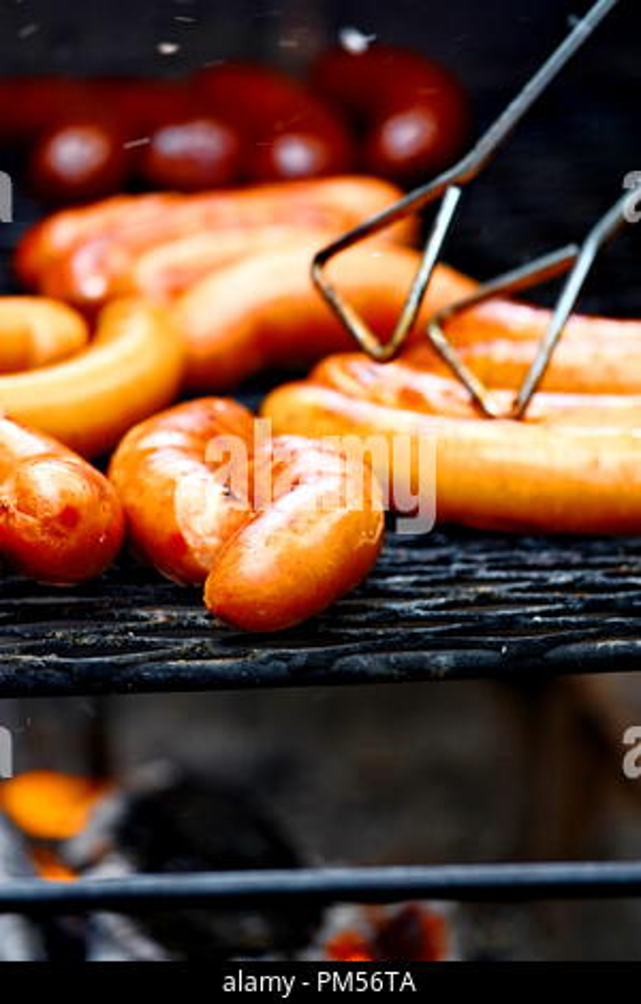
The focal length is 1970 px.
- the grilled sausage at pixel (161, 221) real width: 0.027 m.
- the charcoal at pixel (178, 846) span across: 0.062 m.
